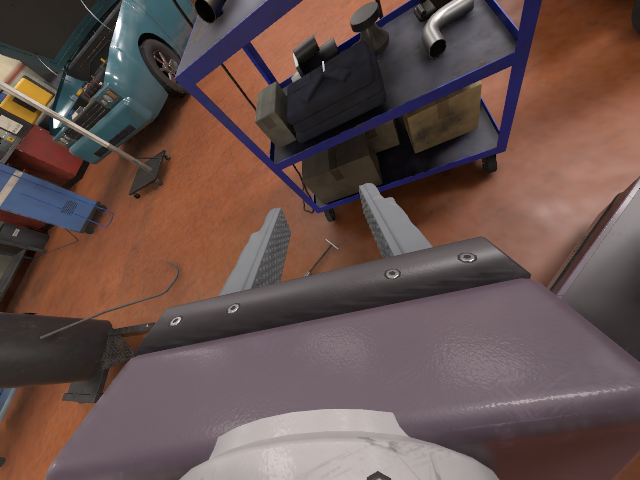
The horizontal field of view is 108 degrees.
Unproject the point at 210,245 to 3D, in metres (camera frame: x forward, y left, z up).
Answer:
(1.700, 0.795, -0.040)

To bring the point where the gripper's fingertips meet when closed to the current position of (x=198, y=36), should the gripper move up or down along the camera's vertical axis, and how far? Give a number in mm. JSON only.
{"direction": "up", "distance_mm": 521}

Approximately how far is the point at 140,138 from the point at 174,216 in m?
2.410

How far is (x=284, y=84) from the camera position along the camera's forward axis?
3.541 ft

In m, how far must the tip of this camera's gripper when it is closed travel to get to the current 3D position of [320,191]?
0.901

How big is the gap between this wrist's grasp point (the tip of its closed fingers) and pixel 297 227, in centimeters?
118.2

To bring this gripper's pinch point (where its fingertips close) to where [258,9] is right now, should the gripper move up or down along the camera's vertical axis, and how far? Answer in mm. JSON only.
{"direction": "up", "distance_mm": 446}

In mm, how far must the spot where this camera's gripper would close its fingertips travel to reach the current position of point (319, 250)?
1043

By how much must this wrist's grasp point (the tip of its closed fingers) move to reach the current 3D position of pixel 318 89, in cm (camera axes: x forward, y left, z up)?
(56.3, 0.7, 45.7)

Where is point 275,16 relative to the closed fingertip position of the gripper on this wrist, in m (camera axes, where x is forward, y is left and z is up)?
(0.303, 0.095, 0.442)

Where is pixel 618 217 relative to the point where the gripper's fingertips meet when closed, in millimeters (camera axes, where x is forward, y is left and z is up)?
(369, -703, 30)

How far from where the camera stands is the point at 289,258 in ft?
4.271

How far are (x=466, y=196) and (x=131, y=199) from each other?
134.26 inches

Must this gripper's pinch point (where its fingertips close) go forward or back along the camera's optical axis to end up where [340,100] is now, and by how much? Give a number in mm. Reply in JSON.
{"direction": "forward", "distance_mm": 552}

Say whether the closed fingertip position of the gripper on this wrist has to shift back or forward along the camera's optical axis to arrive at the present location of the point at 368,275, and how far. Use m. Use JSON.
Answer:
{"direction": "back", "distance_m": 0.114}

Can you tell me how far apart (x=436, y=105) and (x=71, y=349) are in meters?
2.245

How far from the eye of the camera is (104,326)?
5.160 ft

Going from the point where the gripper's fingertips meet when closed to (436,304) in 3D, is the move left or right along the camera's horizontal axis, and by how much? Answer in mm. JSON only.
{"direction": "right", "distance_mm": 24}

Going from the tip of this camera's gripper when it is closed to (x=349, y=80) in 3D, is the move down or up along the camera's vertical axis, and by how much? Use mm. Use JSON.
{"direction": "up", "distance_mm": 446}

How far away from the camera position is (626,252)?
52.6 centimetres
